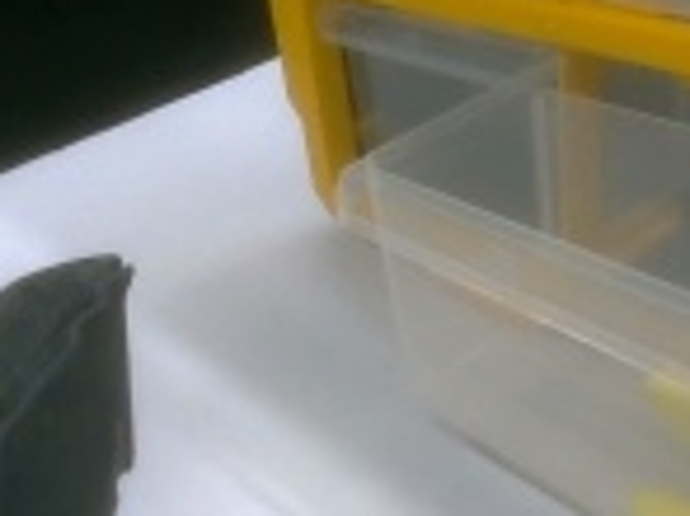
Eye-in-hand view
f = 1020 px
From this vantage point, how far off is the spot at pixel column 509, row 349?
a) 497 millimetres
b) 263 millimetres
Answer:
b) 263 millimetres
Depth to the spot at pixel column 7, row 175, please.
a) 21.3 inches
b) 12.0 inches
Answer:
a) 21.3 inches
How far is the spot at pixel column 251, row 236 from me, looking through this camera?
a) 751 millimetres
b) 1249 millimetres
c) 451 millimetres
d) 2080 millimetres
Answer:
c) 451 millimetres
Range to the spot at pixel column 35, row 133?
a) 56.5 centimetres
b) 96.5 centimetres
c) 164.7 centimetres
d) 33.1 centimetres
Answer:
a) 56.5 centimetres
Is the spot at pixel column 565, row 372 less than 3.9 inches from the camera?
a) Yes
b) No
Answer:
b) No
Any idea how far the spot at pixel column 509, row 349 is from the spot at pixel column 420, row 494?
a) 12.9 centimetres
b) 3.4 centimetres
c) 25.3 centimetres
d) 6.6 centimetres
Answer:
d) 6.6 centimetres
